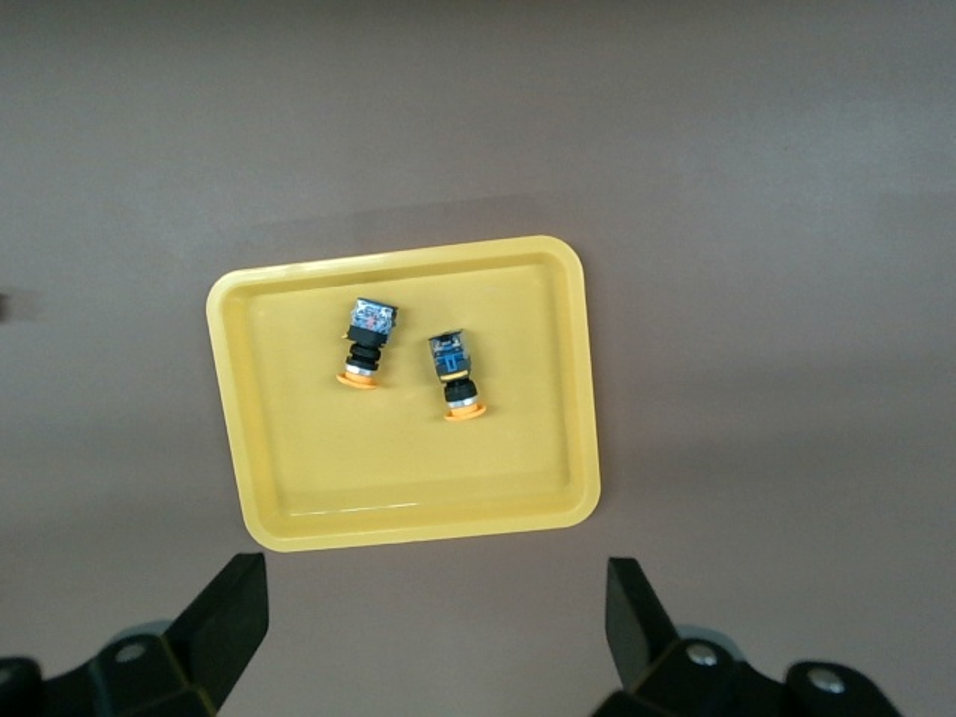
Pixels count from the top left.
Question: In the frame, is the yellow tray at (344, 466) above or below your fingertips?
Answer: Above.

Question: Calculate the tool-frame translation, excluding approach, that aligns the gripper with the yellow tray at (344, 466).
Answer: Left by 11.8 cm; down by 8.8 cm.

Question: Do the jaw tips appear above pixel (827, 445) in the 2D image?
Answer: No.

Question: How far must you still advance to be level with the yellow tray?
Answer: 38.9 cm.

